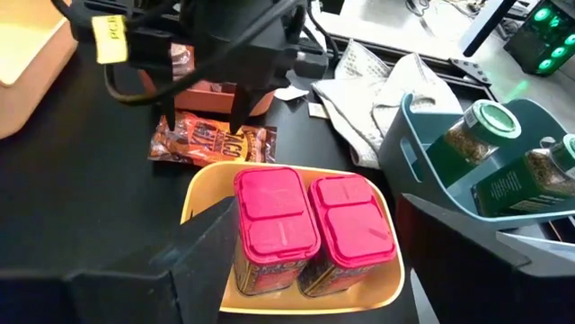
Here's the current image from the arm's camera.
Query: Robot, how far are your fingertips from the magenta boxes at column 273, row 224?
Result: 76 mm
